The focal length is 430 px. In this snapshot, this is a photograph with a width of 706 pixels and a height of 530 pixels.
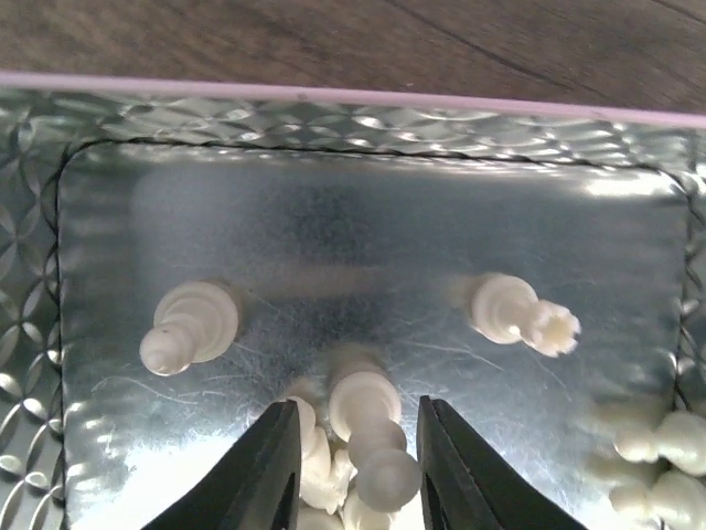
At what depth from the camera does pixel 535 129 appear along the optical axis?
8.2 cm

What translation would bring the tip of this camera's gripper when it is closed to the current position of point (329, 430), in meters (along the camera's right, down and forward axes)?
(-0.008, 0.009, 0.021)

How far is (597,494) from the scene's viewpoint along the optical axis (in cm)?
12.7

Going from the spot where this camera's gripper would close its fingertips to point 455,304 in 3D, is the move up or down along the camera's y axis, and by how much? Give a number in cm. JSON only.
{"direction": "up", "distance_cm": 2.5}

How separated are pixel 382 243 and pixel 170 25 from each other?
0.08 metres

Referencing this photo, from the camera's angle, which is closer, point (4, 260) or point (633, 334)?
point (4, 260)

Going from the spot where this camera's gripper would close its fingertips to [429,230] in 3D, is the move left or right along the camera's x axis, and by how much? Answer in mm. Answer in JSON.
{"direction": "right", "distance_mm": 19}

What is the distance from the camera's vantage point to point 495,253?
11.9 cm

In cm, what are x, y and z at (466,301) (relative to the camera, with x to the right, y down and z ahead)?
(3.0, 0.9, 11.9)

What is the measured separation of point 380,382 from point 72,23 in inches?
4.67

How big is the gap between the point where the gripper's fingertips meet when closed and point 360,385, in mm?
18

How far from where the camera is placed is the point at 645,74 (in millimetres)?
123

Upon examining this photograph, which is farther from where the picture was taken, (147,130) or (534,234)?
(534,234)

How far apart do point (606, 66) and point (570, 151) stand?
0.133 feet

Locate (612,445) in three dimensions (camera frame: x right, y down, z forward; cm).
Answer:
(7.6, 5.2, 12.6)

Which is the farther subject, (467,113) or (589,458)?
(589,458)

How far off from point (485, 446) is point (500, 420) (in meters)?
0.06

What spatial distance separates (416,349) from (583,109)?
71 millimetres

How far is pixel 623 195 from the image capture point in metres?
0.12

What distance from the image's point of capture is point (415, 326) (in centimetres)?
11.8

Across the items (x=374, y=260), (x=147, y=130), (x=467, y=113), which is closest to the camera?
(x=467, y=113)

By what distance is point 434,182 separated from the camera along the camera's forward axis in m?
0.12

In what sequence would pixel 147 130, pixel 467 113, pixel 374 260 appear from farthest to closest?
pixel 374 260
pixel 147 130
pixel 467 113

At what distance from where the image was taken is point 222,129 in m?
0.09

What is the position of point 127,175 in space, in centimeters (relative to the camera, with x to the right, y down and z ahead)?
(-5.7, -2.3, 10.6)

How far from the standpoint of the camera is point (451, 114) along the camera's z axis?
0.07 metres
